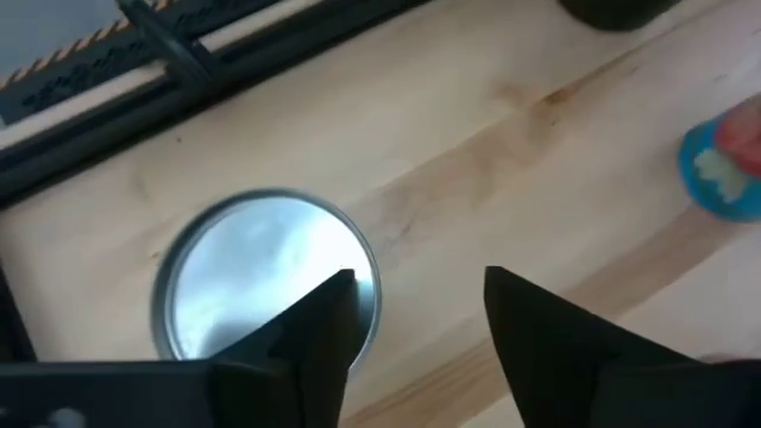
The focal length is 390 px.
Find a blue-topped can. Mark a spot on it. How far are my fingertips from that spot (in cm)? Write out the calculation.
Where the fingertips would meet: at (419, 285), depth ≈ 11.0 cm
Blue-topped can: at (719, 155), depth ≈ 21.1 cm
Forward = object depth - fingertip depth = 21.1 - 11.0 = 10.1 cm
Right of the fingertips ≈ 17.6 cm
Down from the fingertips ≈ -5.4 cm
Straight-line distance = √(forward² + right² + down²) = √(10.1² + 17.6² + (-5.4)²) = 21.0 cm
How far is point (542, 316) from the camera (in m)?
0.075
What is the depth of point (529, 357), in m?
0.080
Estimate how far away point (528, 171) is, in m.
0.234
